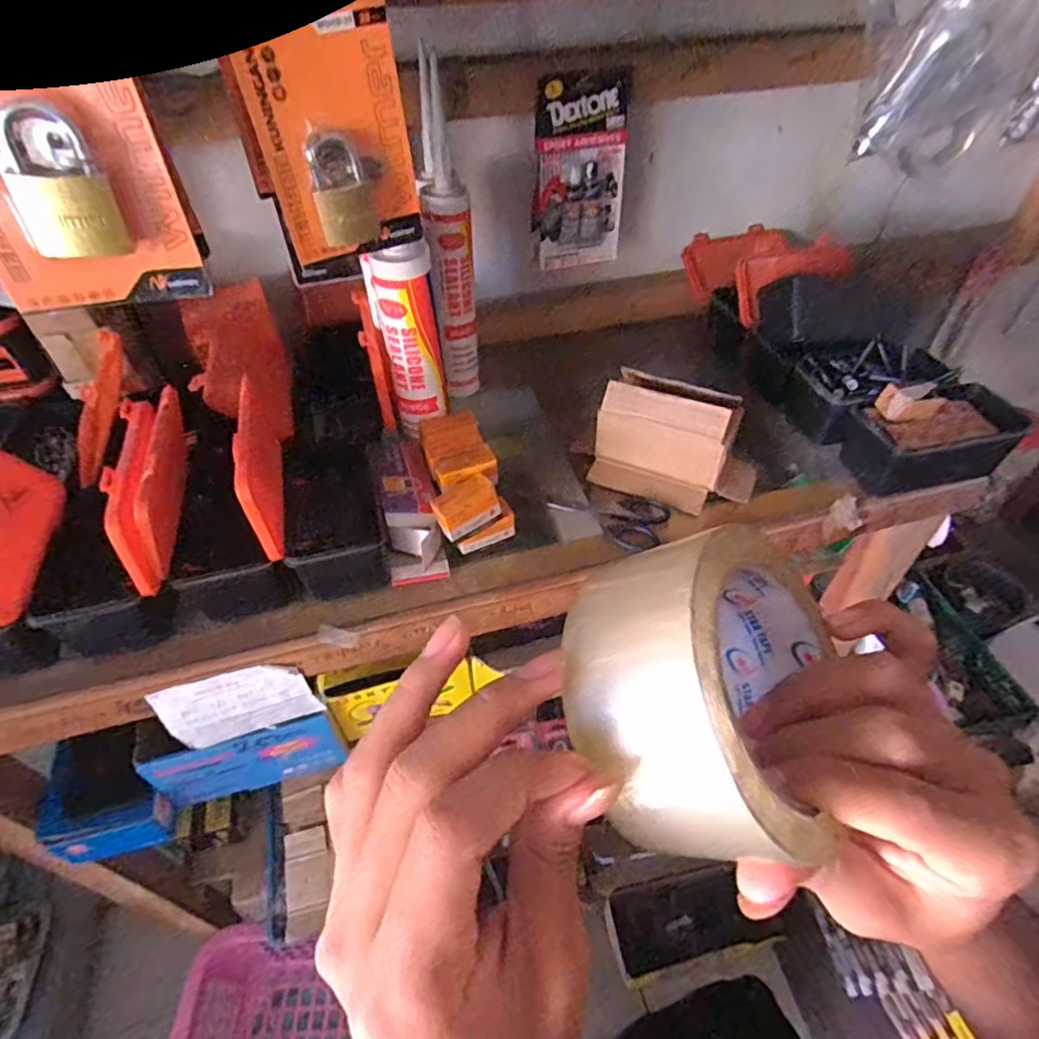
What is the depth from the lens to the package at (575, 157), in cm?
62.7
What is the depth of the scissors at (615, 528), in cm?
55.6
